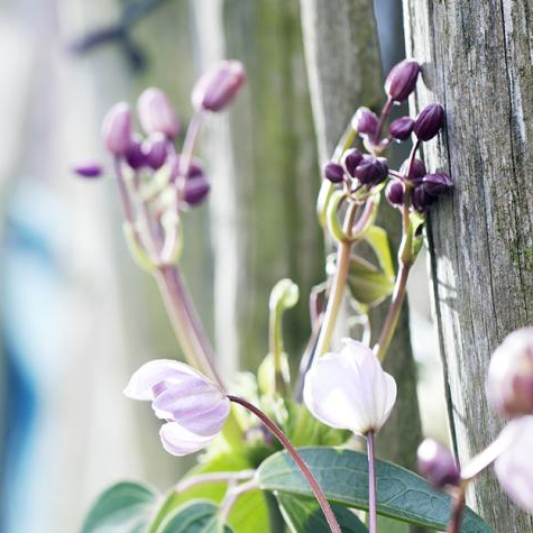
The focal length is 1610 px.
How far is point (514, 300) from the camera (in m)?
0.400
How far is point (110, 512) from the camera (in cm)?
48.8
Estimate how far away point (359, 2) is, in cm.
51.9
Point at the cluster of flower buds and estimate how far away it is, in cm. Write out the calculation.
Location: (166, 134)
Edges: (83, 176), (245, 73)
Span in the image = sqrt((245 - 83)^2 + (176 - 73)^2) = 192 px
Real span: about 5.7 cm
Distance = focal length * real span / span in the image = 1610 * 5.7 / 192 = 47.8 cm
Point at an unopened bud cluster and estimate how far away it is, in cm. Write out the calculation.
Location: (377, 144)
Edges: (386, 199), (410, 60)
Span in the image = sqrt((410 - 386)^2 + (199 - 60)^2) = 141 px
Real span: about 3.6 cm
Distance = focal length * real span / span in the image = 1610 * 3.6 / 141 = 41.1 cm
